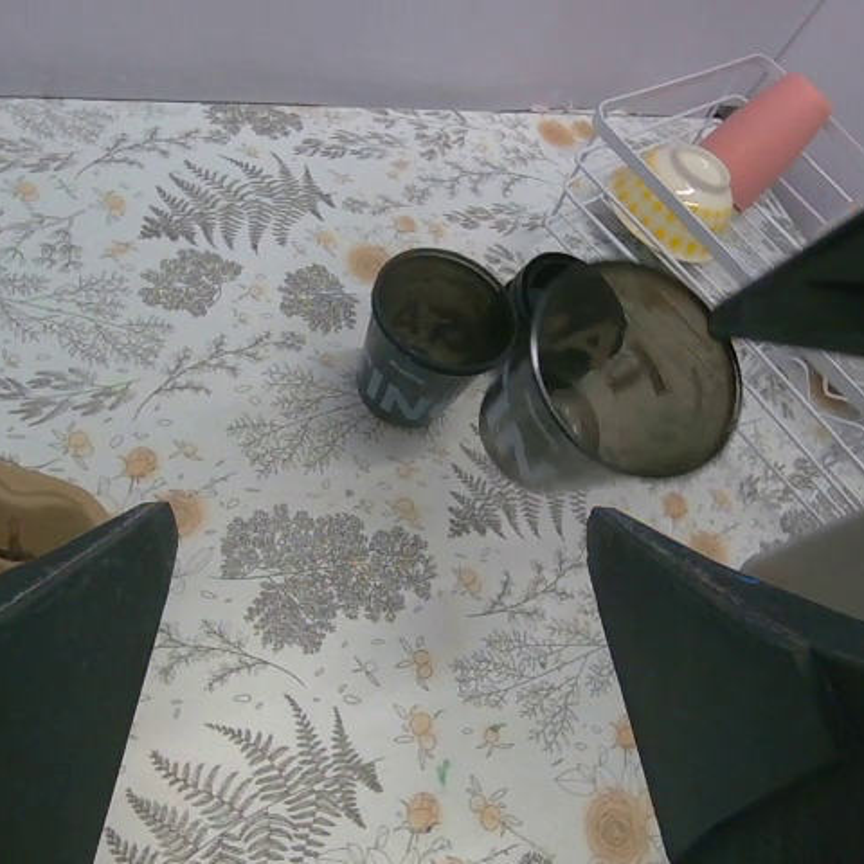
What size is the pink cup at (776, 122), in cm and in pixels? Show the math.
Actual size: about 10.3 cm
Endpoints: (729, 170), (813, 86)
Size in the image = sqrt((813 - 729)^2 + (170 - 86)^2) = 119 px
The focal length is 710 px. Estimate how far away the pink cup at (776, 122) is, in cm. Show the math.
Distance from the camera = focal length * actual size / size in the image = 710 * 10.3 / 119 = 61.5 cm
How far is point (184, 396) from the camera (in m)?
0.45
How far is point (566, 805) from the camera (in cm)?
39.6
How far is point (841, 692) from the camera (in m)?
0.07
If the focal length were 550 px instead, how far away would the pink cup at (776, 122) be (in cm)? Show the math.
Distance from the camera = focal length * actual size / size in the image = 550 * 10.3 / 119 = 47.6 cm
